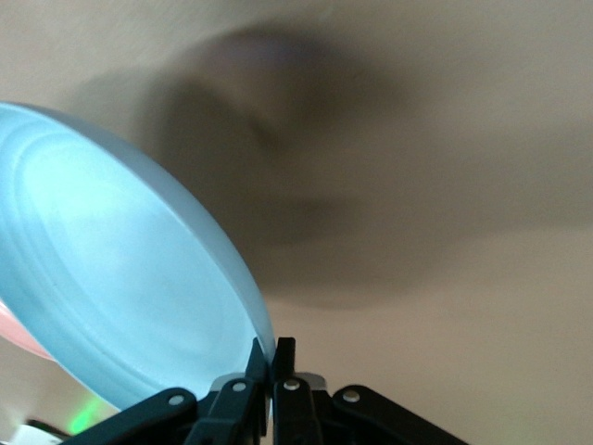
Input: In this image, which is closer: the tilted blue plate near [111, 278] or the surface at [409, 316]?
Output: The tilted blue plate near [111, 278]
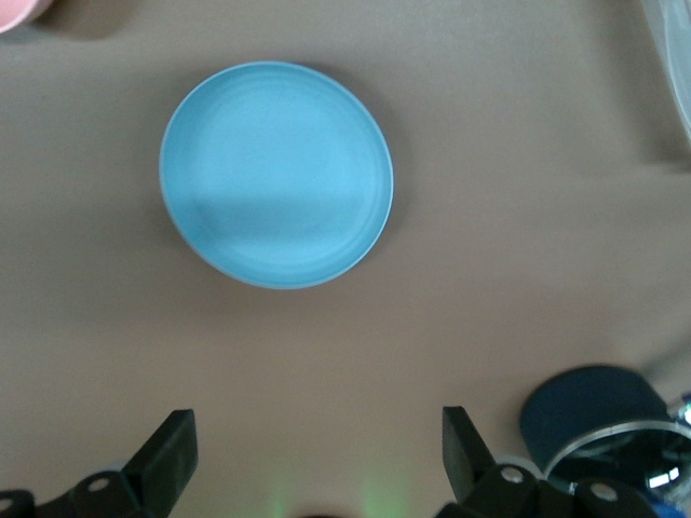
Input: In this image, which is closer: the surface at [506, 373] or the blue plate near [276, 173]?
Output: The blue plate near [276, 173]
